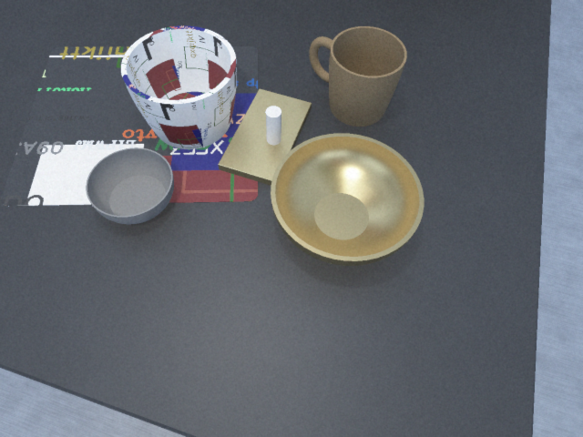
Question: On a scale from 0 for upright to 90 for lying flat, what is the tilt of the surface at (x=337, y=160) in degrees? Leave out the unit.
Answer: 46

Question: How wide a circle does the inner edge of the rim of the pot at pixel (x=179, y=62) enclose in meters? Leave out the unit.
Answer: 0.101

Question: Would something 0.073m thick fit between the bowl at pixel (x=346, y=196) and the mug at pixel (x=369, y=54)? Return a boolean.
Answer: False

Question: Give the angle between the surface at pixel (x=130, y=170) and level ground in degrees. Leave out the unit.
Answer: 51

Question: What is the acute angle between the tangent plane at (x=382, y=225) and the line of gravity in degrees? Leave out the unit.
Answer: 62

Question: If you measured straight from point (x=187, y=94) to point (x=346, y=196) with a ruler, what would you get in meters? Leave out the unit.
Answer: 0.223

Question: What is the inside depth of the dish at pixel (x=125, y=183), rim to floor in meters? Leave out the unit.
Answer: 0.029

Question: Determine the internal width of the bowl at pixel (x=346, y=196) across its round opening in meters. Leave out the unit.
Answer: 0.131

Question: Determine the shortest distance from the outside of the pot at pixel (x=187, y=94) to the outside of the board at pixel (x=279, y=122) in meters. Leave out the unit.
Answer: 0.011

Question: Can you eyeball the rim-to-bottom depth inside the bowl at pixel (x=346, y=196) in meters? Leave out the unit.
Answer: 0.042

